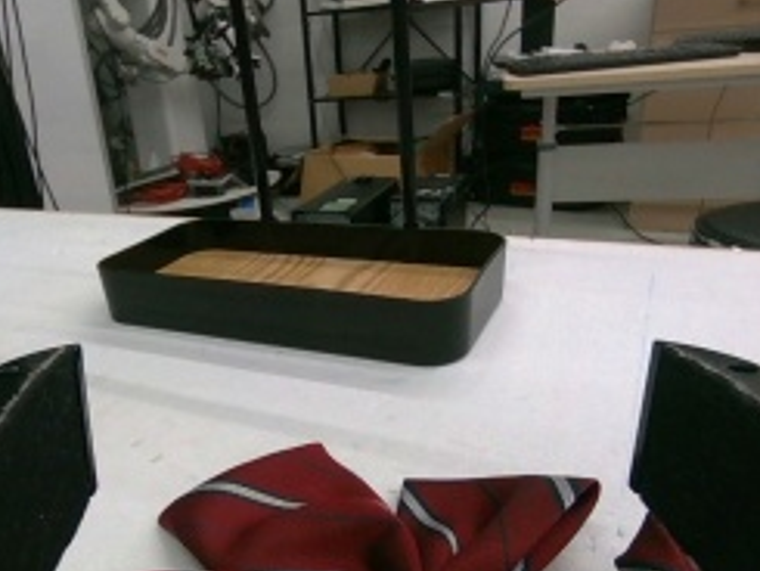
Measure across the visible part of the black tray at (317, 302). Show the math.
Physical span ~ 19.9 cm
Edge pixels: (99, 279), (499, 300)
Apparent span = sqrt((499 - 99)**2 + (300 - 279)**2) = 401 px
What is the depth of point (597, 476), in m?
0.21
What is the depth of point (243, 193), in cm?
303.0
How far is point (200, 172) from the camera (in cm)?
300.8
